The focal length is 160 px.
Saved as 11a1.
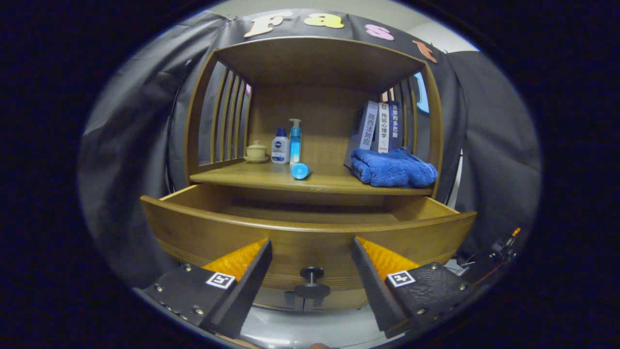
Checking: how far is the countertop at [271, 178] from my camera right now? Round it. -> Approx. 30 cm
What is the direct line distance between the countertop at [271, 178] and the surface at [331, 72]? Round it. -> Approx. 45 cm
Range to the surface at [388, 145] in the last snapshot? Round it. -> Approx. 43 cm
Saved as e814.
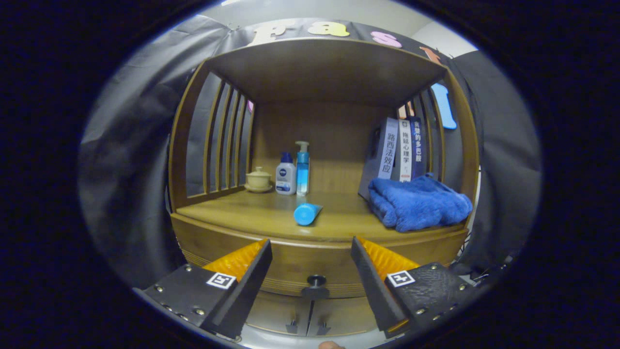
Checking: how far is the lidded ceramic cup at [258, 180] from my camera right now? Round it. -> Approx. 47 cm
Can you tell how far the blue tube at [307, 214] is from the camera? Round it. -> Approx. 22 cm
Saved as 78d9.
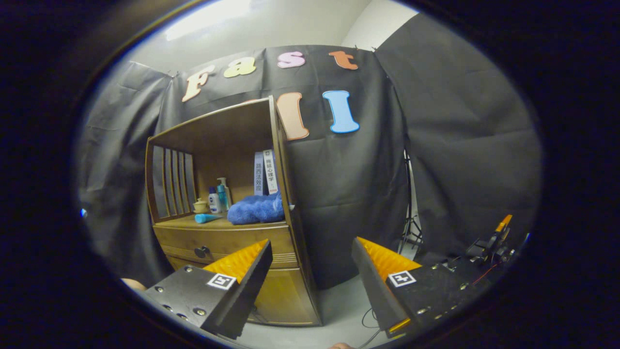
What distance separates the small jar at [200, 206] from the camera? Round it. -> Approx. 62 cm
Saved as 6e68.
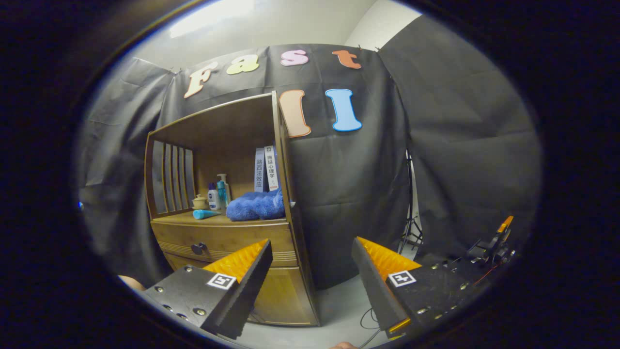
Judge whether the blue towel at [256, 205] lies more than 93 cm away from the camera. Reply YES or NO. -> NO
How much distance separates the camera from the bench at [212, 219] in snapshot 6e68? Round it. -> Approx. 41 cm
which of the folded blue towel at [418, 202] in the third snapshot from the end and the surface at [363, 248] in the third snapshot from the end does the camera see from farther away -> The folded blue towel at [418, 202] in the third snapshot from the end
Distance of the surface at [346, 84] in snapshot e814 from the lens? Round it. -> Approx. 38 cm
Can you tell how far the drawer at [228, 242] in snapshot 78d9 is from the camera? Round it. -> Approx. 37 cm
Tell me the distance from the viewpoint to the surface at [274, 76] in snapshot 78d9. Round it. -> Approx. 76 cm
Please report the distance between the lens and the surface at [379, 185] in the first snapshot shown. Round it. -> Approx. 28 cm
